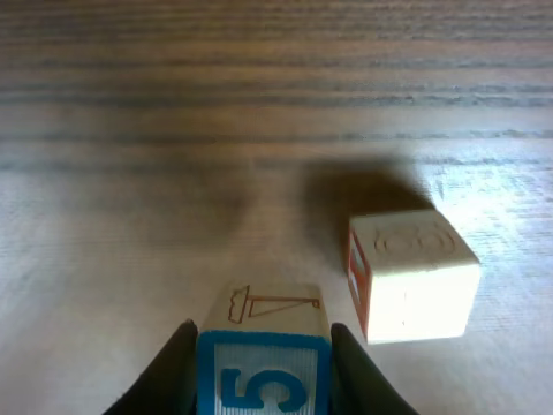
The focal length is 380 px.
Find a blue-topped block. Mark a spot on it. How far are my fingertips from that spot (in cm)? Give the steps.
Where the fingertips would meet: pixel (260, 343), depth ≈ 9.5 cm
Blue-topped block: pixel (263, 352), depth ≈ 7.9 cm
Forward = object depth − fingertip depth = 7.9 − 9.5 = -1.6 cm
Right of the fingertips ≈ 0.1 cm
Down from the fingertips ≈ -0.4 cm
Total distance = √(forward² + right² + down²) = √((-1.6)² + 0.1² + (-0.4)²) = 1.7 cm
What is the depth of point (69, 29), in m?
0.096
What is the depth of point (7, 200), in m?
0.122
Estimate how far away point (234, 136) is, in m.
0.113
